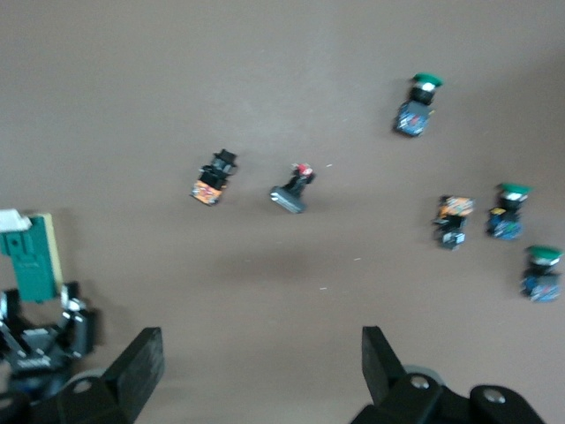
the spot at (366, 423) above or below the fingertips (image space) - below
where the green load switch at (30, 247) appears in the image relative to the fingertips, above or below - above
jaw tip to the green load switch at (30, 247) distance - 43.2 centimetres
